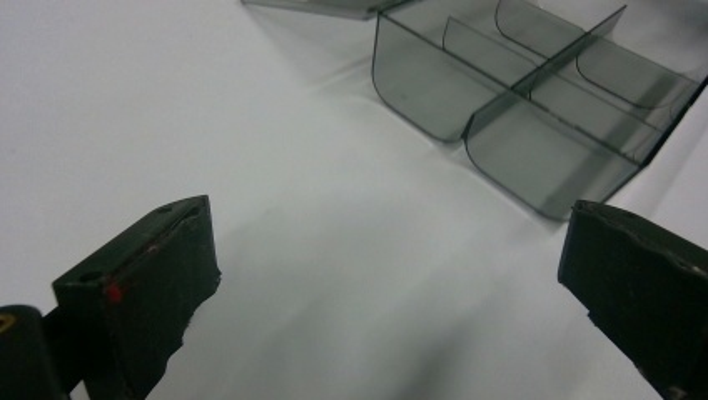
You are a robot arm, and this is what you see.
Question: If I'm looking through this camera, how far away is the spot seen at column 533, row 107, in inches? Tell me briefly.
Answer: Somewhere near 5.2 inches.

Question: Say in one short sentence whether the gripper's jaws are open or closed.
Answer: The gripper's jaws are open.

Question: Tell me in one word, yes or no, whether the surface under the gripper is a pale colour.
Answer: Yes

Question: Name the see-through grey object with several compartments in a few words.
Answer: A clear plastic divided organizer.

